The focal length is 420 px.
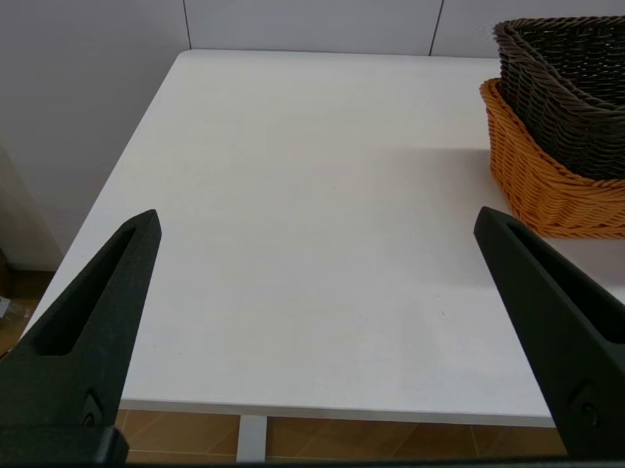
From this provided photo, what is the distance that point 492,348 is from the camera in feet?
1.049

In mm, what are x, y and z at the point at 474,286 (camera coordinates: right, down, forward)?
(137, 45, 362)

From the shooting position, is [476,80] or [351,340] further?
[476,80]

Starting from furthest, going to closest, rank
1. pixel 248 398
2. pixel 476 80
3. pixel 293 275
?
pixel 476 80 > pixel 293 275 > pixel 248 398

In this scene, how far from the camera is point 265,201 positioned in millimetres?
425

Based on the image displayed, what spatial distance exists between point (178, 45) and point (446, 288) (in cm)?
58.7

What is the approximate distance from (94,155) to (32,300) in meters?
0.559

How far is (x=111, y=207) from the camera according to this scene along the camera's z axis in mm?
405

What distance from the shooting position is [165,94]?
57.4 cm

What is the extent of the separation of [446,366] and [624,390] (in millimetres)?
255

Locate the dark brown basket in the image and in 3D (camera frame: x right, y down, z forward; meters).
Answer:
[599,84], at (0.306, -0.160, 0.461)

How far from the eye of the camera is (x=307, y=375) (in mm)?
295

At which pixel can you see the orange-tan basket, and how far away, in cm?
[580, 195], 33.4 cm

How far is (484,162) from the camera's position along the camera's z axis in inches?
19.56

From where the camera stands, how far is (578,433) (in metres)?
0.078

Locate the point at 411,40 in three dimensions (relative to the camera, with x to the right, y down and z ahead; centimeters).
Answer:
(15.8, -31.2, 68.7)

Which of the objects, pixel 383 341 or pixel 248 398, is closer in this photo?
pixel 248 398

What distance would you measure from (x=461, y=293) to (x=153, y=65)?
62.9 cm

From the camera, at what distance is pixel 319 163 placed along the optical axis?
1.566 ft
